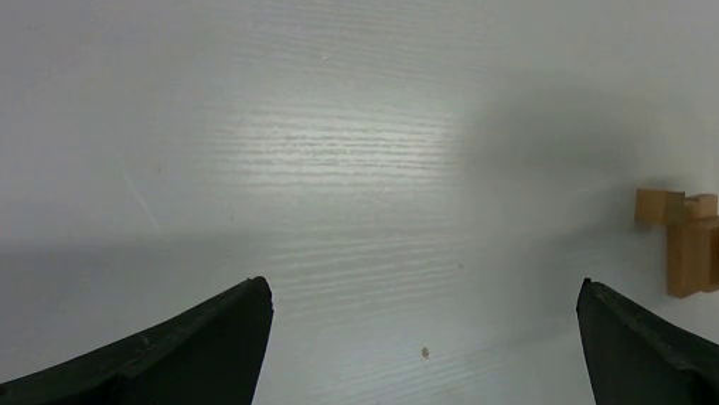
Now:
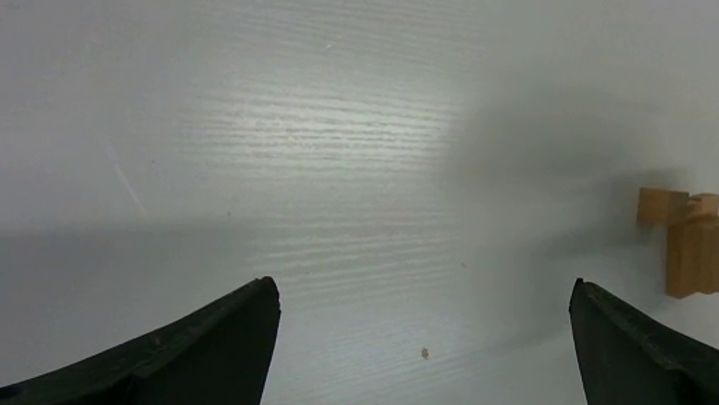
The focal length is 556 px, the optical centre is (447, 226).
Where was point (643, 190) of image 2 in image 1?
[640, 191]
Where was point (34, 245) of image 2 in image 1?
[50, 249]
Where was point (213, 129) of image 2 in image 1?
[215, 138]
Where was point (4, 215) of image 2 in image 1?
[23, 222]
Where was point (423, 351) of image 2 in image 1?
[424, 351]
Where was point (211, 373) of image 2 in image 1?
on the gripper
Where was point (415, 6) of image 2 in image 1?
[406, 18]
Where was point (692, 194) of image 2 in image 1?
[689, 195]
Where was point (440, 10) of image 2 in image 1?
[431, 21]
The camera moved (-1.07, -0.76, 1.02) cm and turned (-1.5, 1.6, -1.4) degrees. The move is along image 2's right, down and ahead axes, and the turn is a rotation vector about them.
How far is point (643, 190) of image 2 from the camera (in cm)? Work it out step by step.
In image 1: (640, 191)
Lens distortion: small
With the camera's turn undone = (640, 191) rotated by (1.5, -1.6, 1.4) degrees = (624, 181)
Parallax in x = 624 - 643 = -19 px
Pixels from centre = 624 - 447 = 177 px
Depth = (focal length * move right - pixels from centre * move ahead) / parallax = (556 * (-1.07) - 177 * 1.02) / (-19) = (-594.92 - 180.54) / (-19) = -775.46 / (-19) = 40.8 cm
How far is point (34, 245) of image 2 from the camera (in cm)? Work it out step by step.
In image 1: (50, 249)
Lens distortion: small
With the camera's turn undone = (50, 249) rotated by (1.5, -1.6, 1.4) degrees = (26, 225)
Parallax in y = 225 - 245 = -20 px
Pixels from centre = 225 - 226 = -1 px
Depth = (focal length * move down - pixels from centre * move ahead) / parallax = (556 * (-0.76) - (-1) * 1.02) / (-20) = (-422.56 - (-1.02)) / (-20) = -421.54 / (-20) = 21.1 cm
